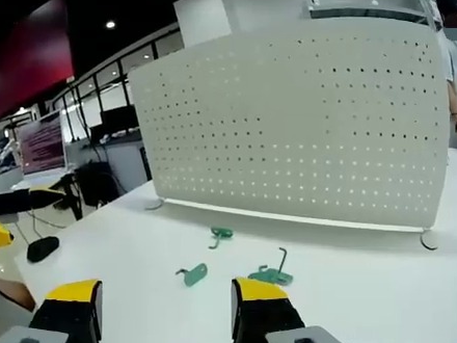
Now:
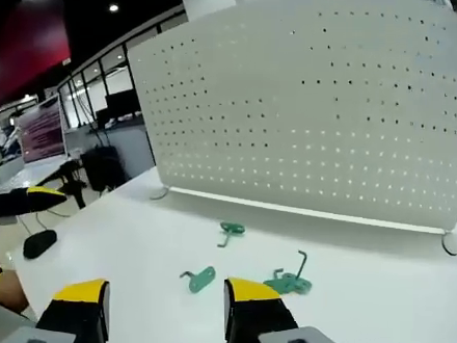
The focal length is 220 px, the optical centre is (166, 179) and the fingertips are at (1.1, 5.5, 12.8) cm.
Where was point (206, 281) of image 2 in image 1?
[199, 276]
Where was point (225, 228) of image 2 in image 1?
[216, 232]
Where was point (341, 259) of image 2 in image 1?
[323, 257]
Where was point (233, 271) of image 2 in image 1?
[222, 268]
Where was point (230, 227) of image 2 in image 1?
[219, 231]
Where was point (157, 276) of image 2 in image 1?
[153, 275]
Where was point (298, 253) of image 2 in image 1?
[279, 249]
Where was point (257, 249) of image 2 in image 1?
[244, 250]
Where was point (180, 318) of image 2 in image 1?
[177, 310]
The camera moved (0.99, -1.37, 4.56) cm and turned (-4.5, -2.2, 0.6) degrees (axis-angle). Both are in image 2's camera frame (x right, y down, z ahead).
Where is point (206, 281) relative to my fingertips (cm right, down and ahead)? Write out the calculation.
In image 1: (199, 276)
Lens distortion: large, but it has little effect on this depth
Without the rotation = (199, 276) rotated by (4.5, 2.2, -0.6) degrees = (207, 256)
Disparity in y = 256 - 281 = -25 px
Pixels from centre = 256 - 179 = 77 px
Depth = (focal length * move down - pixels from centre * move ahead) / disparity = (220 * (-1.37) - 77 * 4.56) / (-25) = (-301.4 - 351.12) / (-25) = -652.52 / (-25) = 26.1 cm
Right of the camera ≈ 5.1 cm
Down from the camera ≈ 13.3 cm
Offset = (right, down, depth) - fingertips = (5.1, 13.3, 26.1) - (1.1, 5.5, 12.8) = (4.0, 7.8, 13.3) cm
Between the fingers? no
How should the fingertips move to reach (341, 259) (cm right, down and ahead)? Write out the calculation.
In image 1: (323, 257)
Lens distortion: too large to triangulate
Depth ≈ 22.4 cm
Right of the camera ≈ 24.8 cm
Down from the camera ≈ 11.4 cm
Offset = (right, down, depth) - fingertips = (24.8, 11.4, 22.4) - (1.1, 5.5, 12.8) = (23.7, 5.9, 9.6) cm
Between the fingers? no
